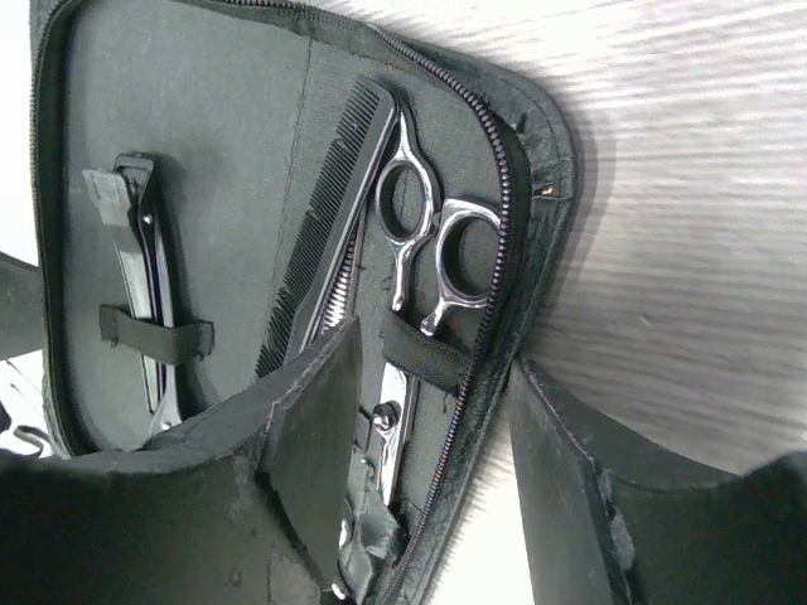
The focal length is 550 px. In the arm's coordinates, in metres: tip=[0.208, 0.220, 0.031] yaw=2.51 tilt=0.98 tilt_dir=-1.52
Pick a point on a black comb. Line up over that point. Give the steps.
Black comb: pixel (354, 154)
Where the gripper would land: (439, 362)
Error right in the picture ~ -0.035 m
Error up in the picture ~ 0.058 m
Picture right, in the arm's axes = (cos(yaw), sin(yaw)) = (cos(2.51), sin(2.51)) = (-0.807, 0.590)
Picture up, in the arm's axes = (-sin(yaw), cos(yaw)) = (-0.590, -0.807)
Move = error right * picture right + error up * picture up = -0.035 * (-0.807, 0.590) + 0.058 * (-0.590, -0.807) = (-0.006, -0.067) m
Target = tip + move = (0.208, 0.220) + (-0.006, -0.067) = (0.202, 0.153) m
Distance to move = sqrt((-0.006)**2 + (-0.067)**2) = 0.067 m
Lined up before moving (within 0.02 m)? 0.067 >= 0.02, so no
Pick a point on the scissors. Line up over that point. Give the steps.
Scissors: pixel (452, 213)
Where the gripper would land: (439, 362)
Error right in the picture ~ 0.002 m
Error up in the picture ~ 0.041 m
Picture right, in the arm's axes = (cos(yaw), sin(yaw)) = (cos(2.51), sin(2.51)) = (-0.807, 0.590)
Picture up, in the arm's axes = (-sin(yaw), cos(yaw)) = (-0.590, -0.807)
Move = error right * picture right + error up * picture up = 0.002 * (-0.807, 0.590) + 0.041 * (-0.590, -0.807) = (-0.026, -0.032) m
Target = tip + move = (0.208, 0.220) + (-0.026, -0.032) = (0.182, 0.188) m
Distance to move = sqrt((-0.026)**2 + (-0.032)**2) = 0.041 m
Lined up before moving (within 0.02 m)? 0.041 >= 0.02, so no
